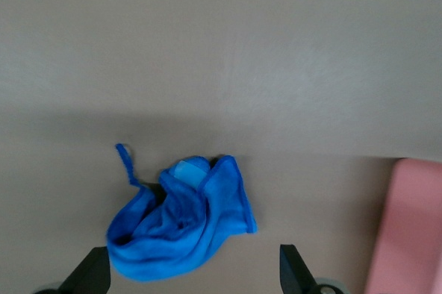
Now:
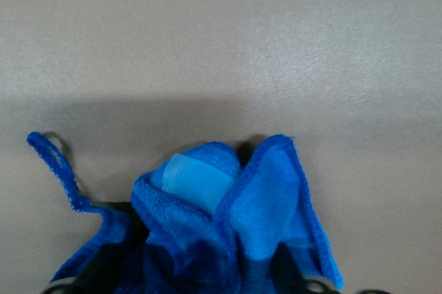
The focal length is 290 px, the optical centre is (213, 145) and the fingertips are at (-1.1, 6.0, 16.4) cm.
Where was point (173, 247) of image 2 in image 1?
[177, 202]
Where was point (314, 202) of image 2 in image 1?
[245, 188]
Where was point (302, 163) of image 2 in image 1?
[241, 169]
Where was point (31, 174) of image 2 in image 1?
[112, 164]
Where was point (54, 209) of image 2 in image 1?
[120, 183]
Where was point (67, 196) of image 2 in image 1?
[128, 177]
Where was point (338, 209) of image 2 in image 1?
[258, 194]
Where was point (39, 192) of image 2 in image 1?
[114, 174]
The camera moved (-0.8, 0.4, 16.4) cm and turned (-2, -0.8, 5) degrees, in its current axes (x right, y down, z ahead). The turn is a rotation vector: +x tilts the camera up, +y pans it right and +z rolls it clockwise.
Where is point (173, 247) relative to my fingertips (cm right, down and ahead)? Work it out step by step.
In image 1: (177, 202)
Lens distortion: small
Without the rotation = (177, 202) rotated by (2, 0.8, -5) degrees = (186, 194)
Parallax in y = 194 - 247 = -53 px
Pixels from centre = 194 - 145 = 49 px
Depth = (focal length * move down - pixels from centre * move ahead) / parallax = (290 * 0.4 - 49 * 16.4) / (-53) = (116 - 803.6) / (-53) = -687.6 / (-53) = 13.0 cm
Right of the camera = (x - centre x) * depth / focal length = (173 - 213) * 13.0 / 290 = -1.8 cm
Down from the camera = (y - centre y) * depth / focal length = (247 - 145) * 13.0 / 290 = 4.6 cm
Offset = (right, down, depth) - fingertips = (-1.8, 4.6, 13.0) - (-1.1, 6.0, 16.4) = (-0.7, -1.4, -3.4) cm
Is that point where the fingertips would close? maybe
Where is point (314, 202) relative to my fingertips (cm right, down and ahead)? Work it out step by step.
In image 1: (245, 188)
Lens distortion: small
Without the rotation = (245, 188) rotated by (2, 0.8, -5) degrees = (252, 175)
Parallax in x = 252 - 314 = -62 px
Pixels from centre = 252 - 213 = 39 px
Depth = (focal length * move right - pixels from centre * move ahead) / parallax = (290 * (-0.8) - 39 * 16.4) / (-62) = (-232 - 639.6) / (-62) = -871.6 / (-62) = 14.1 cm
Right of the camera = (x - centre x) * depth / focal length = (314 - 213) * 14.1 / 290 = 4.9 cm
Down from the camera = (y - centre y) * depth / focal length = (202 - 145) * 14.1 / 290 = 2.8 cm
Offset = (right, down, depth) - fingertips = (4.9, 2.8, 14.1) - (-1.1, 6.0, 16.4) = (6.0, -3.2, -2.3) cm
Is that point where the fingertips would close? no
